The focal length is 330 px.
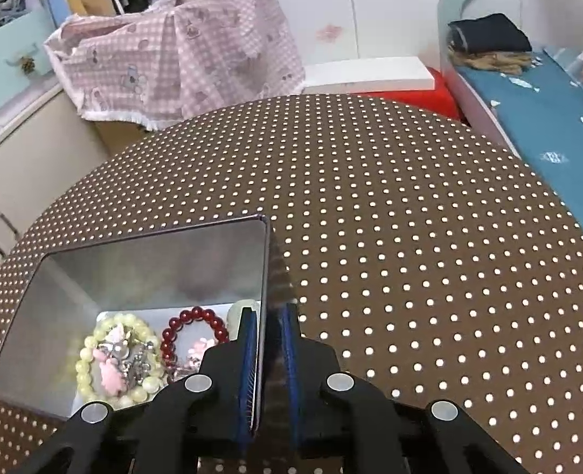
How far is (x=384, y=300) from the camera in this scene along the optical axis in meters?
0.179

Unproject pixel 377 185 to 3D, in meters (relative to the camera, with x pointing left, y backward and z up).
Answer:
(-0.065, -0.245, 0.039)

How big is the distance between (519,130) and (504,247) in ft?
2.621

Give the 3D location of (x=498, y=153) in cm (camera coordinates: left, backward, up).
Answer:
(-18.2, -24.4, 7.2)

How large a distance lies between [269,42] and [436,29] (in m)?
0.774

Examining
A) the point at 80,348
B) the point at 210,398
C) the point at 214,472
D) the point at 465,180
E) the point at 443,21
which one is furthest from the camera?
the point at 443,21

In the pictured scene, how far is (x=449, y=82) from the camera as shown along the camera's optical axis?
3.978ft

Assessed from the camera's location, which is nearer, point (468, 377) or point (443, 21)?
point (468, 377)

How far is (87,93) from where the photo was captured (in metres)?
0.789

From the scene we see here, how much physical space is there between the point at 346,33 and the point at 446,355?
58.36 inches

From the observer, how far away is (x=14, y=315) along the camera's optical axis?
0.130 m

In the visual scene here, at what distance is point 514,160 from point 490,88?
932mm

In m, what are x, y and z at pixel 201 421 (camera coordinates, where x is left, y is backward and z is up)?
(0.020, -0.067, -0.043)

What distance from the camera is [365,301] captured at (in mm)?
181

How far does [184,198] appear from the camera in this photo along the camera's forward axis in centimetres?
28.2

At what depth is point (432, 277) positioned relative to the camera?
18.1 cm

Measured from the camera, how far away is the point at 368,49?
1314mm

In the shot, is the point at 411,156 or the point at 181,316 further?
the point at 411,156

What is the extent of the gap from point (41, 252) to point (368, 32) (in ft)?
4.834

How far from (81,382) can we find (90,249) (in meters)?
0.087

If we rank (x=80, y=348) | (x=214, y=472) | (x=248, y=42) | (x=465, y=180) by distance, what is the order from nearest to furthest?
(x=214, y=472), (x=80, y=348), (x=465, y=180), (x=248, y=42)

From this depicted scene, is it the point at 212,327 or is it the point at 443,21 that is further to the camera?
the point at 443,21

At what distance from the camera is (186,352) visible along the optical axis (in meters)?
0.174
